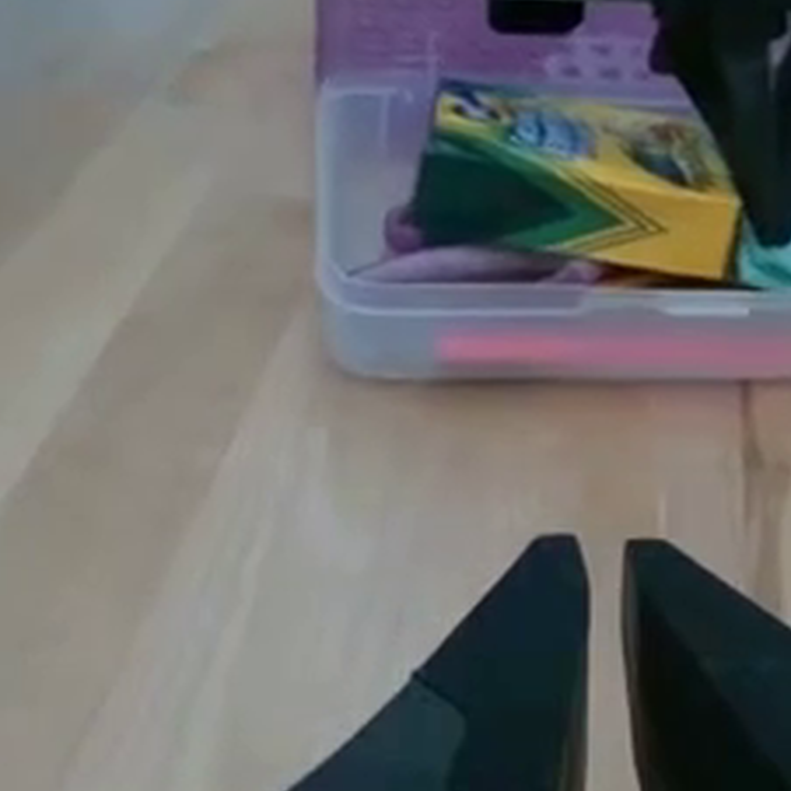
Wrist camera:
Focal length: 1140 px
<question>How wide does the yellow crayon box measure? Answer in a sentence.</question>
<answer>It measures about 9.6 cm.</answer>
